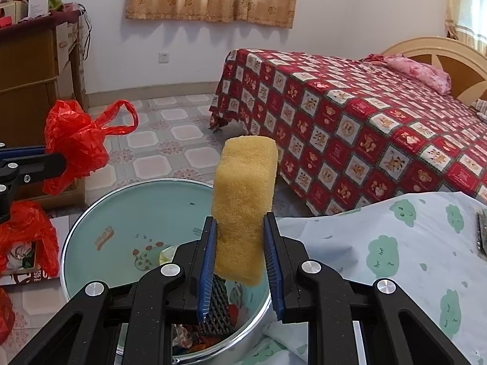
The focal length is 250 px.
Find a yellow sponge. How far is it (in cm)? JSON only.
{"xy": [245, 174], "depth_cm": 12.3}
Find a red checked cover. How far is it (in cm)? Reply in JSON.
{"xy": [360, 134], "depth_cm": 69.5}
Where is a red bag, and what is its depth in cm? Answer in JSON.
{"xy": [73, 134], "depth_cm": 14.6}
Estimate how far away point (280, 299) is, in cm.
6.6
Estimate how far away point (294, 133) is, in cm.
98.4
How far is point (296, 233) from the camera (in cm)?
37.3
